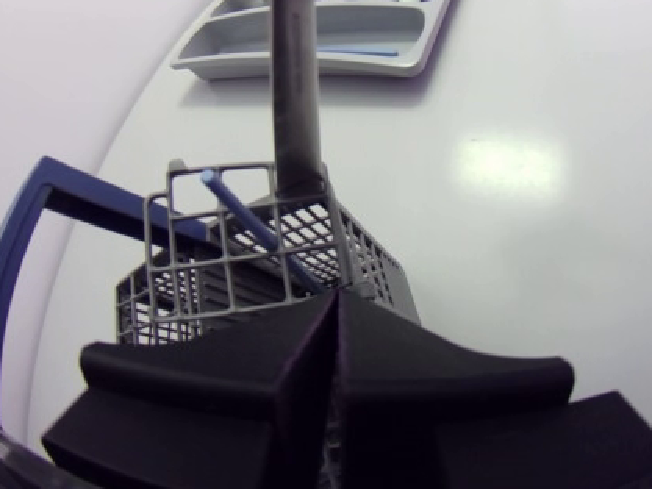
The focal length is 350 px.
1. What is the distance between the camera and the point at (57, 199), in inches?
4.0 in
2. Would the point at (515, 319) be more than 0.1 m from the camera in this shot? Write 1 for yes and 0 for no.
1
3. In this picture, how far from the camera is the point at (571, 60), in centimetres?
21.8 cm
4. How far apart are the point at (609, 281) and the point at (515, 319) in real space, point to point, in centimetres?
6.8 cm
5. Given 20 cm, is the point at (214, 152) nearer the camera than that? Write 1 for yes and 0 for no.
0
